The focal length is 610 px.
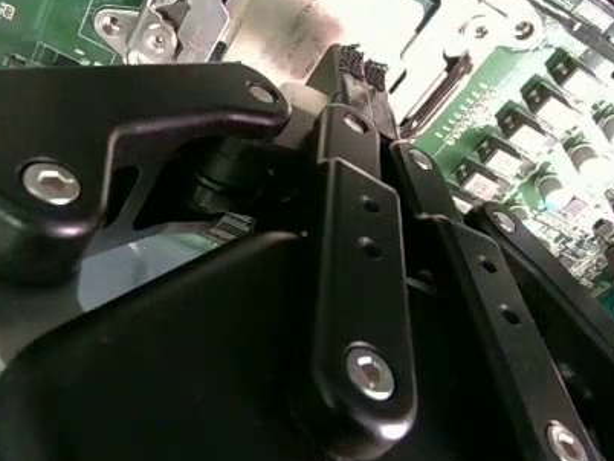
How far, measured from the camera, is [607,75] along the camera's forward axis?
170 millimetres

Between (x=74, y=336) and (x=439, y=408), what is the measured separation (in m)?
0.047

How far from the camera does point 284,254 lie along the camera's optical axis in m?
0.091

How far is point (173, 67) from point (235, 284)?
0.049 m

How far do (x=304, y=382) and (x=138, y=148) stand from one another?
0.154 feet

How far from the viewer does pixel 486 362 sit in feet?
0.276

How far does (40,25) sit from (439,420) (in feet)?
0.470

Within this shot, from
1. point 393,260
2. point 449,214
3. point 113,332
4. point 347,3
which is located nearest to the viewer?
point 113,332

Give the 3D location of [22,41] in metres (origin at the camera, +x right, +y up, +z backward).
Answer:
(-0.078, 0.052, -0.162)

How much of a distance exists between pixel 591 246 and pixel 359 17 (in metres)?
0.124

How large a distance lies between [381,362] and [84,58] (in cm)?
13.3

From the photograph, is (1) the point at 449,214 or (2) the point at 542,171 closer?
(1) the point at 449,214

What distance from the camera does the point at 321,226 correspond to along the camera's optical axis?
0.090 m

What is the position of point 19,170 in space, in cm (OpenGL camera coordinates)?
(-3.5, 0.7, -7.2)

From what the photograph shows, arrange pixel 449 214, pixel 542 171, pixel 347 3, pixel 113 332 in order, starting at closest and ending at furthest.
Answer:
pixel 113 332 → pixel 449 214 → pixel 347 3 → pixel 542 171

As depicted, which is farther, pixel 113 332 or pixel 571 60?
pixel 571 60

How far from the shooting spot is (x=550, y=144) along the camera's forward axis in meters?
0.184

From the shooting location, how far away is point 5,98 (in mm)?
80

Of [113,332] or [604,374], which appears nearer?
[113,332]

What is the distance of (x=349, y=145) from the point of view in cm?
12.0

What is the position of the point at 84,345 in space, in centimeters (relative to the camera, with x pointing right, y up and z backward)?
(-2.3, -1.2, -6.3)

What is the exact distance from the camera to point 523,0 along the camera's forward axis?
15.4 centimetres

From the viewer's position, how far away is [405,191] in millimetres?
122
